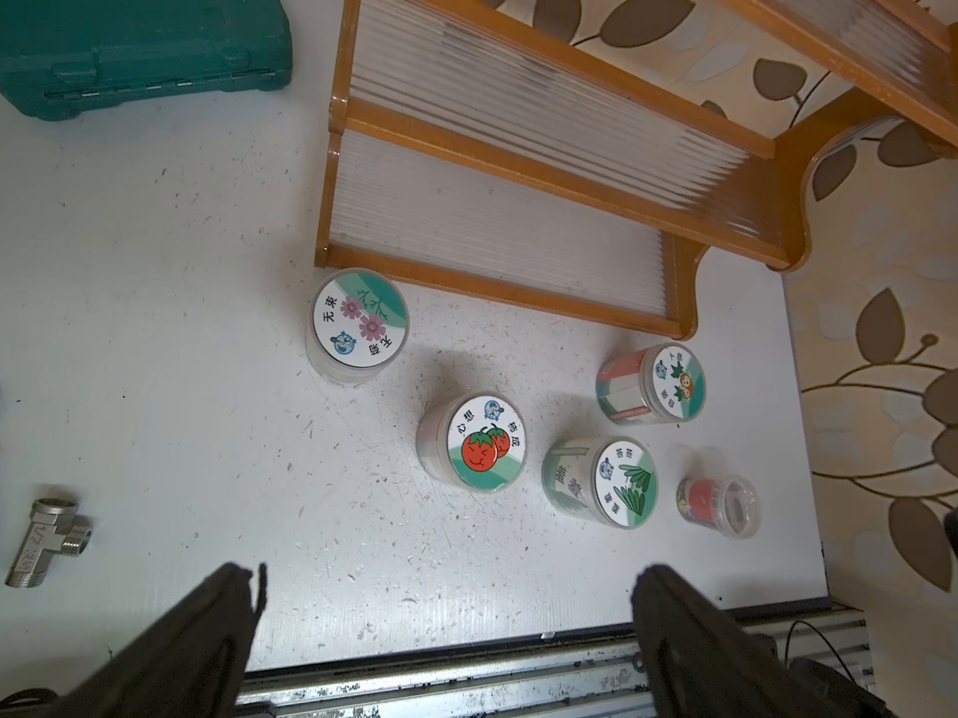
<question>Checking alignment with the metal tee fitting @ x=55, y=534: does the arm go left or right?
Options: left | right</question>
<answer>left</answer>
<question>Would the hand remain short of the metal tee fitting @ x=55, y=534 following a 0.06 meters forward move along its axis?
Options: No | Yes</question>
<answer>Yes</answer>
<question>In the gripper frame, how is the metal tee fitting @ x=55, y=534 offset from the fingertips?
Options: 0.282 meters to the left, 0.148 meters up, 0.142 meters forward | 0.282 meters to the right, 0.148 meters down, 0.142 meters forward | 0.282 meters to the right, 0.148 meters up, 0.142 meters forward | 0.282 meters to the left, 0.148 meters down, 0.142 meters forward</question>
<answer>0.282 meters to the left, 0.148 meters down, 0.142 meters forward</answer>
